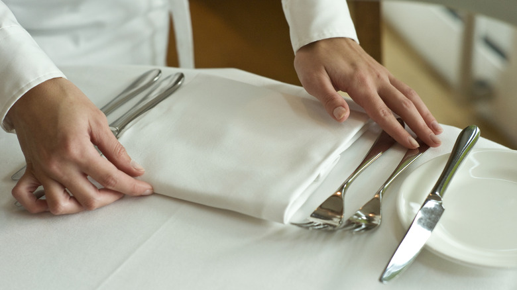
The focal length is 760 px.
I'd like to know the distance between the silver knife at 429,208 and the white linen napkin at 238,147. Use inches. ~7.3 inches
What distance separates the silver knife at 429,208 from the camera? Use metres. ~0.611 metres
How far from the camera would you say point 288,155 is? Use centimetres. ~67.9 centimetres
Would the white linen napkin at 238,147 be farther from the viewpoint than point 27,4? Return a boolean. false
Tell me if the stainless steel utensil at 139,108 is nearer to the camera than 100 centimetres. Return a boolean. true
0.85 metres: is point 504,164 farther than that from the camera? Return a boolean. false
